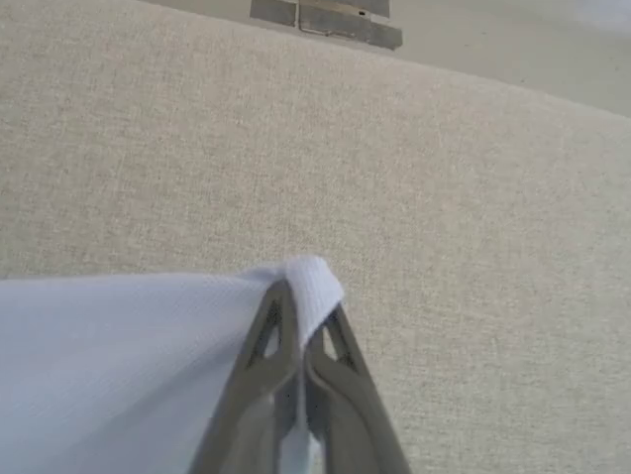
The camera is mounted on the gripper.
Is the spot at pixel column 478, row 182 further back in the scene than the spot at pixel column 390, row 328? (yes/no)
Yes.
